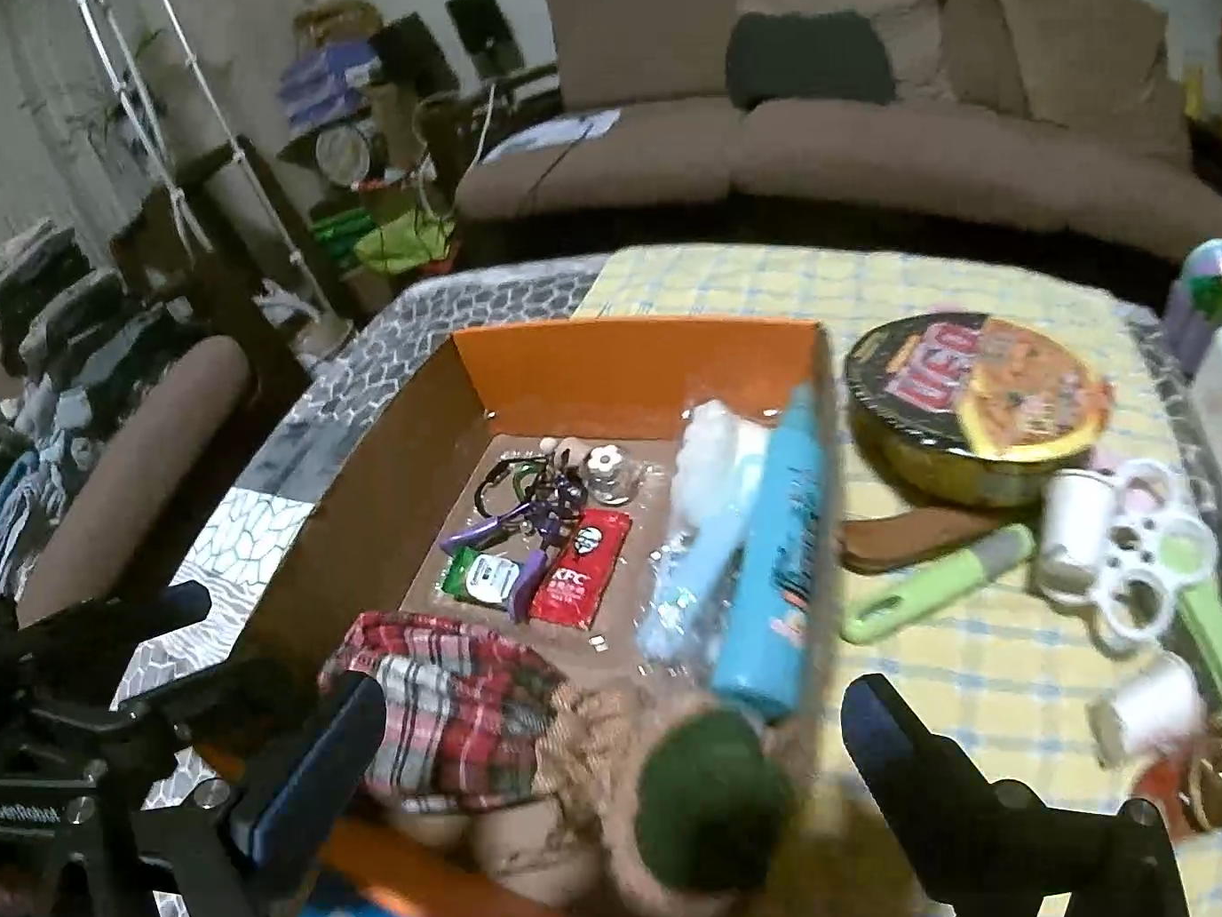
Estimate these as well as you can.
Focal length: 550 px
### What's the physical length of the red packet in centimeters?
approx. 7 centimeters

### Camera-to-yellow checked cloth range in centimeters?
approx. 21 centimeters

